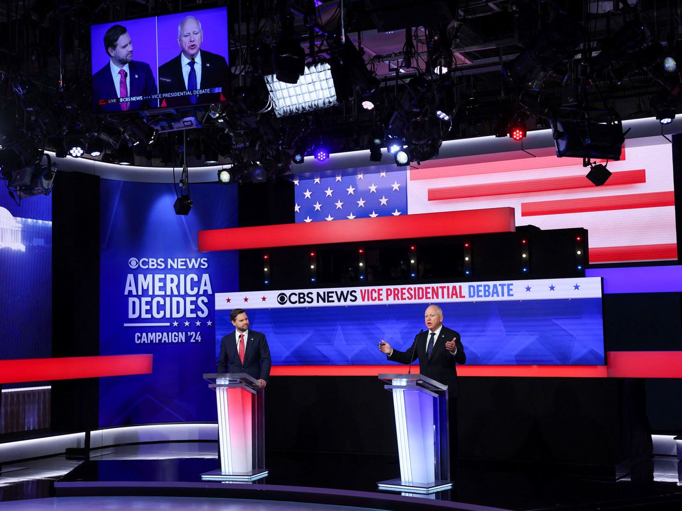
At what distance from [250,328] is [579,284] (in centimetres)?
382

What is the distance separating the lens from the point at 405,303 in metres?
8.79

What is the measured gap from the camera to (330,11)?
21.4 ft

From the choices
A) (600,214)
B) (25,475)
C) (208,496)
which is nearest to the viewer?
(208,496)

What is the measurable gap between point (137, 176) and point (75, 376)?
3.43m

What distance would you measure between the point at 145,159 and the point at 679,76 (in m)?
7.04

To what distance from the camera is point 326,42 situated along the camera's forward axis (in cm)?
680

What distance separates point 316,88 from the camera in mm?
6996

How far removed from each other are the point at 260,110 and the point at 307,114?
56.8 inches

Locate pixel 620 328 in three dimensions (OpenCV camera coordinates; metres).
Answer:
(3.51, 0.92, 10.29)

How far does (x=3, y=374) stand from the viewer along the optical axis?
7956mm

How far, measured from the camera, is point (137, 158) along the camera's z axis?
11.2 m

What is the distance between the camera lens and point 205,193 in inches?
444

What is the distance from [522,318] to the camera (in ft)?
27.1

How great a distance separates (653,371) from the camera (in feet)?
24.8

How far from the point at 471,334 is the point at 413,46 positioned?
2.97 m

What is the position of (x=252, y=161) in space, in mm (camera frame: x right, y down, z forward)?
(-1001, -1061, 9265)

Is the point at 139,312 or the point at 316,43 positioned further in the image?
the point at 139,312

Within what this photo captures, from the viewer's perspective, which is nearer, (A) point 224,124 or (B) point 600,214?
(A) point 224,124

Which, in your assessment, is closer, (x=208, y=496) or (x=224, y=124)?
(x=208, y=496)

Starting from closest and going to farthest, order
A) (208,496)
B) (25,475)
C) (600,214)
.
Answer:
(208,496) < (25,475) < (600,214)

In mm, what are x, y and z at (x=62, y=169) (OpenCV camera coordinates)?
(-3546, -1091, 10444)

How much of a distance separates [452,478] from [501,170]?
4746 millimetres
